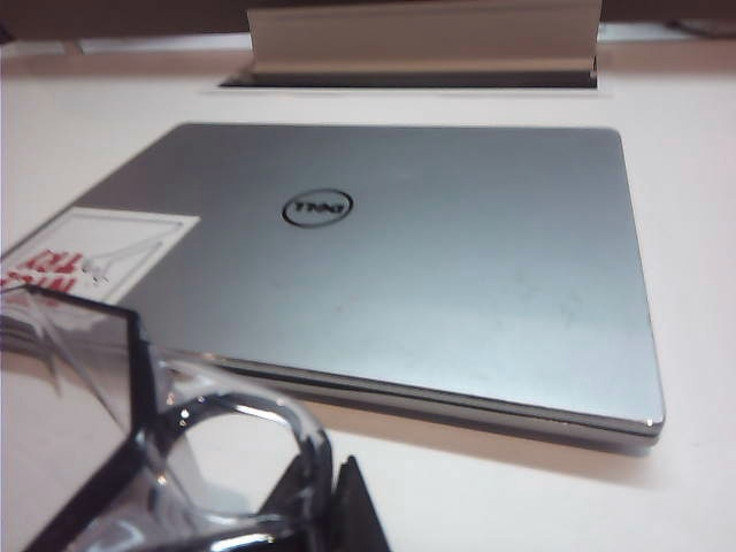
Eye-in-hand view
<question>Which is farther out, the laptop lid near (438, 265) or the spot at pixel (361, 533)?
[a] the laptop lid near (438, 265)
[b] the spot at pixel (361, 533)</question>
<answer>a</answer>
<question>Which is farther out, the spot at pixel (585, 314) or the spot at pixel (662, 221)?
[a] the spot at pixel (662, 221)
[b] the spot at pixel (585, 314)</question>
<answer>a</answer>
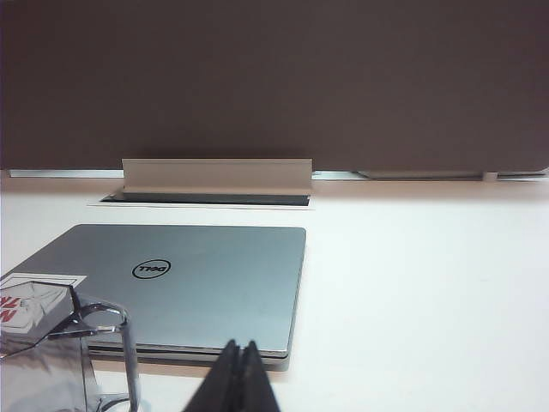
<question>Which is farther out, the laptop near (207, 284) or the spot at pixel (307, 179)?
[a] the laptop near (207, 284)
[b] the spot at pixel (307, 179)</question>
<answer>b</answer>
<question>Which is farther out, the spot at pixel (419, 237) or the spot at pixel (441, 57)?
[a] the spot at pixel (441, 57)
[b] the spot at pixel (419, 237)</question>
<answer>a</answer>
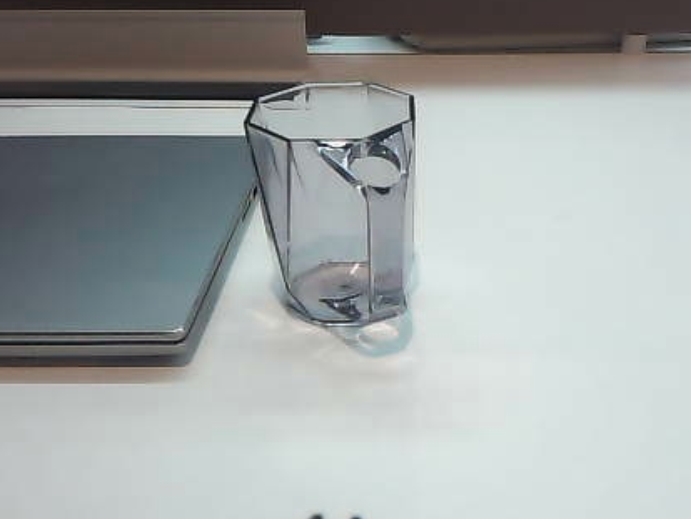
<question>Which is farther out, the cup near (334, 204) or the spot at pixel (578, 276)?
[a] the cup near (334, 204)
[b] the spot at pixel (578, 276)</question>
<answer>b</answer>
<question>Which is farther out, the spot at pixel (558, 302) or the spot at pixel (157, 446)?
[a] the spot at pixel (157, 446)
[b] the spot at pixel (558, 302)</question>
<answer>b</answer>
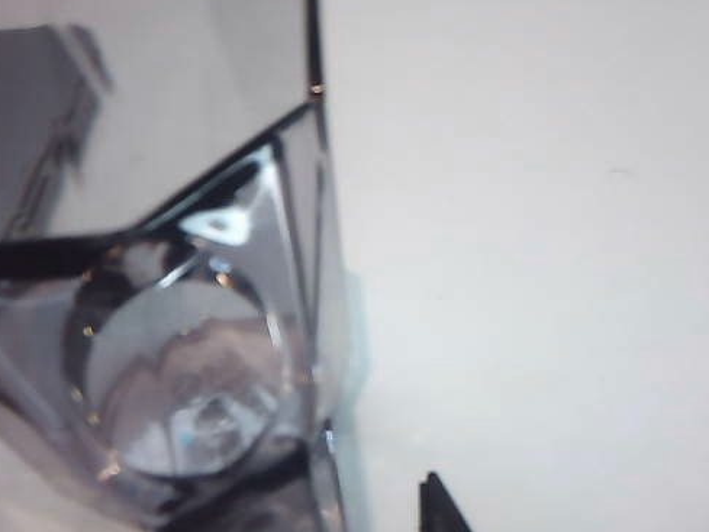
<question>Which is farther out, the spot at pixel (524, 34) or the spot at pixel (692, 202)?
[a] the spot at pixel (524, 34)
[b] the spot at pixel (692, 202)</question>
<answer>a</answer>
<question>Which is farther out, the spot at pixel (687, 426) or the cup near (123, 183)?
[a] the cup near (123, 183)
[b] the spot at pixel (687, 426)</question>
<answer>a</answer>
